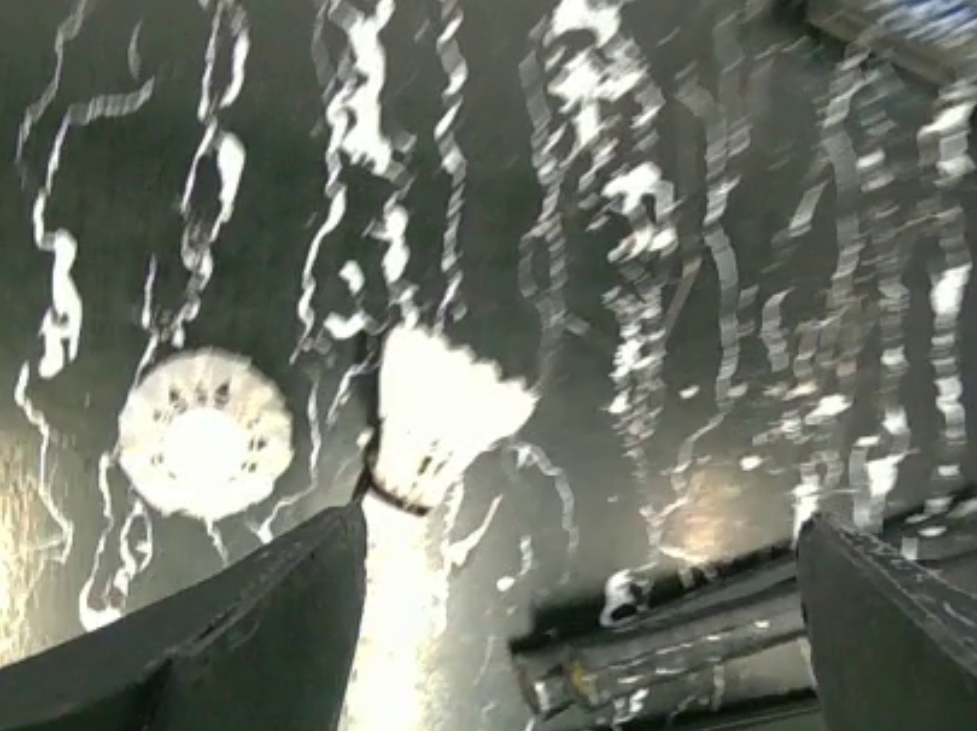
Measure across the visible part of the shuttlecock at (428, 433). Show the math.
Physical size ≈ 6.8 cm
Opposite edges: (394, 496), (471, 354)
Size in the image = sqrt((471 - 394)^2 + (496 - 354)^2) = 162 px
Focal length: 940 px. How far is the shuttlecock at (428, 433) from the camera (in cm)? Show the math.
Depth = focal length * physical size / size in the image = 940 * 6.8 / 162 = 39.5 cm
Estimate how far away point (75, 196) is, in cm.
35.9
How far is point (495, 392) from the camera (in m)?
0.39
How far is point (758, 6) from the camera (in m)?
0.47
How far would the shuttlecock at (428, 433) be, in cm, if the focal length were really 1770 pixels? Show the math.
Depth = focal length * physical size / size in the image = 1770 * 6.8 / 162 = 74.3 cm
